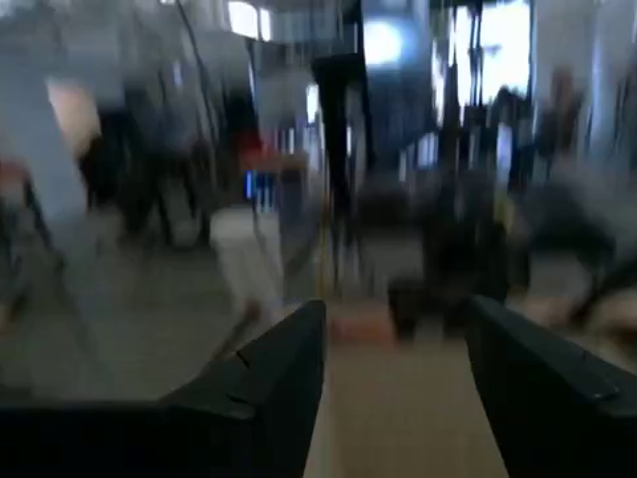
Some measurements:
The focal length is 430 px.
camera range to the point at column 311, row 400: 3.3 inches
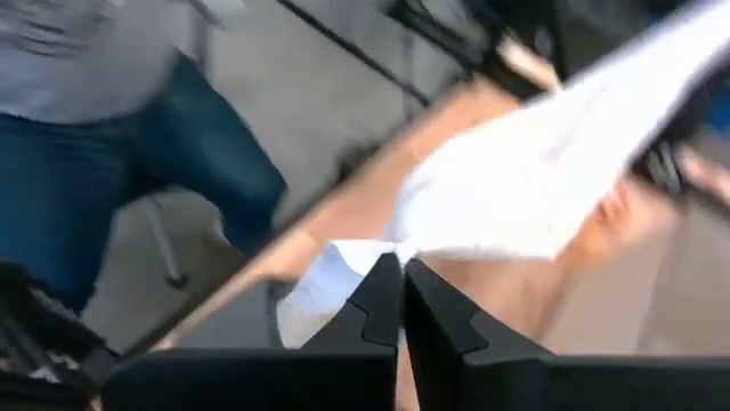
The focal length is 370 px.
camera range to the point at column 203, row 314: 16.7 inches
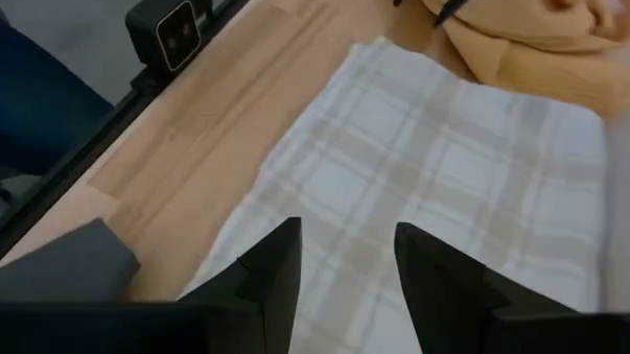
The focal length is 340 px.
camera range to the point at column 487, row 78: 12.4 inches
